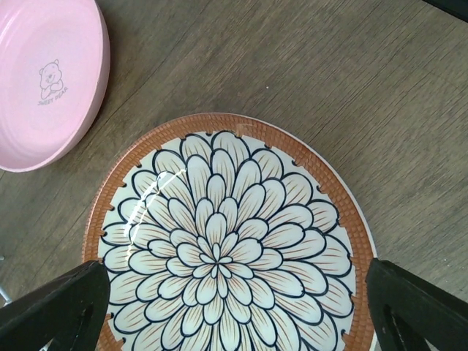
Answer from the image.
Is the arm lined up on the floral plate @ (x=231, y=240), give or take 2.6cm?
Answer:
no
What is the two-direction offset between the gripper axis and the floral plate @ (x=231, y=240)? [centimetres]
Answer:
0.4cm to the left, 5.8cm down
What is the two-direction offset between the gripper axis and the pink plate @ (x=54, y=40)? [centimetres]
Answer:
19.3cm to the left, 7.4cm up
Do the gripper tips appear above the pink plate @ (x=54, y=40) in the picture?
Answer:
no
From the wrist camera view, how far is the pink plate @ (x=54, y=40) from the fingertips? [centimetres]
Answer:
approx. 32.9cm
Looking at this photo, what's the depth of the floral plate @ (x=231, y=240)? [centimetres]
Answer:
approx. 20.5cm
